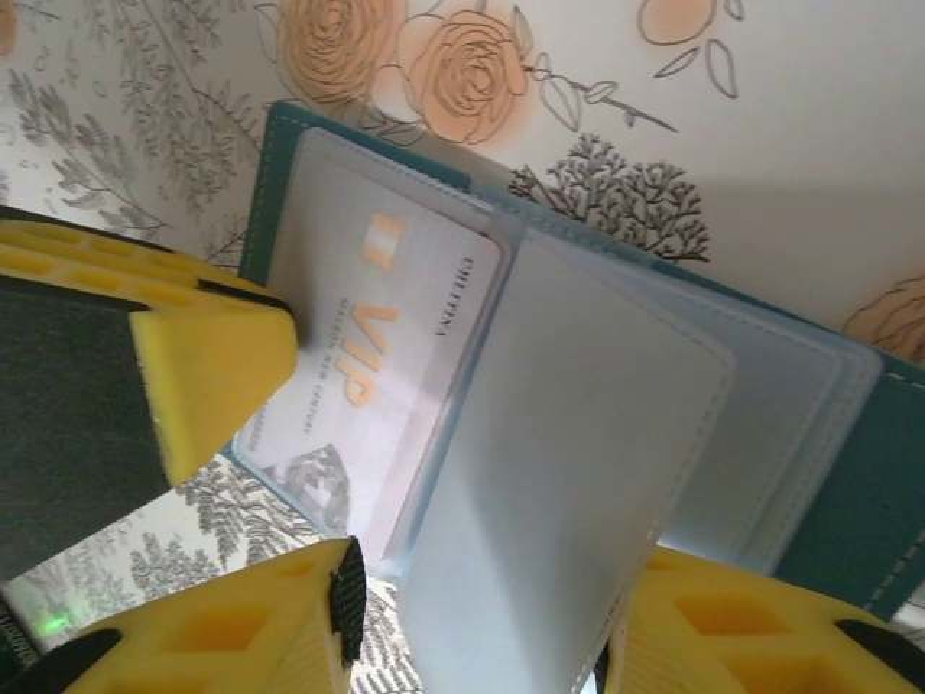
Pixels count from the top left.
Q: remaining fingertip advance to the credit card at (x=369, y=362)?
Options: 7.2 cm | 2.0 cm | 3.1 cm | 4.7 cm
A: 4.7 cm
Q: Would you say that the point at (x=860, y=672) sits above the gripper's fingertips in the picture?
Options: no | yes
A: no
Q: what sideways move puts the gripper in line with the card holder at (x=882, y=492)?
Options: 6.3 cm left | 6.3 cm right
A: 6.3 cm right
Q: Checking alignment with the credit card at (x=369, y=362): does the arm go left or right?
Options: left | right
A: left
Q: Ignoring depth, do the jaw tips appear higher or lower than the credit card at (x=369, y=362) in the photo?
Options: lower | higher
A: lower
